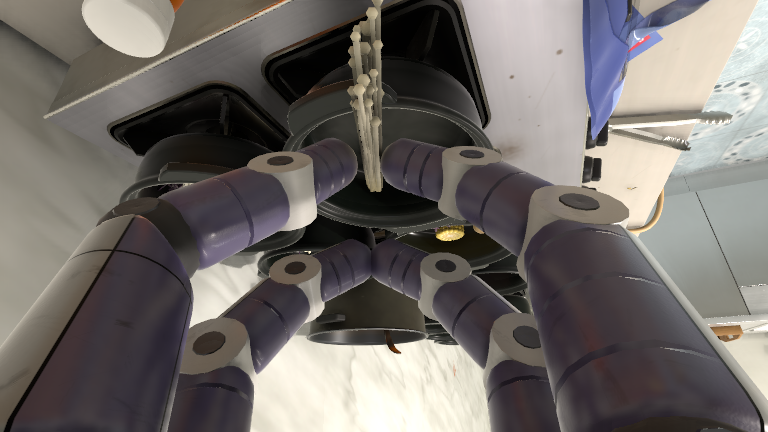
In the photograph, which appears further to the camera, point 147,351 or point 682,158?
point 682,158

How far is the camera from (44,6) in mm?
404

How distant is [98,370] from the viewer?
0.198ft

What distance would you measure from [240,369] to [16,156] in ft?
1.561

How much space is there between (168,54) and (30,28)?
0.253 meters

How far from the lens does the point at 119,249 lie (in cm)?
8.8

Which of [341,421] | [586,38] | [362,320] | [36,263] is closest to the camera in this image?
[586,38]

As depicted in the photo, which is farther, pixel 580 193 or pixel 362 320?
pixel 362 320

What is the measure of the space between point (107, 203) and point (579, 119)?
1.992 ft

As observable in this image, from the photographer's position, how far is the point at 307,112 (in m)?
0.259

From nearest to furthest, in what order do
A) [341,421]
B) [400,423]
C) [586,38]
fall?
1. [586,38]
2. [341,421]
3. [400,423]

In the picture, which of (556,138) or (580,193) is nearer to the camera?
(580,193)

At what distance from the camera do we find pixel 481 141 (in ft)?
0.934

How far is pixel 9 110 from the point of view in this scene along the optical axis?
16.46 inches

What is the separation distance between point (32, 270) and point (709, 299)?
263.1cm

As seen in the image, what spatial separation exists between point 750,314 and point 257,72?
8.383 feet

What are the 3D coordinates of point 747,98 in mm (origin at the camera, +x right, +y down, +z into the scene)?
(1661, -537, 1676)

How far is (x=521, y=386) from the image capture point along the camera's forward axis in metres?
0.124

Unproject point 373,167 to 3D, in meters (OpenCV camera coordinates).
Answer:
(-0.005, -0.025, 0.191)

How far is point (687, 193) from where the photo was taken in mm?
2166

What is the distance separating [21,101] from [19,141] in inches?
1.97

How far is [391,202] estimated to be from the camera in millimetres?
419

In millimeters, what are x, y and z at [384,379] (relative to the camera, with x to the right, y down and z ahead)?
(2, 525, 1178)
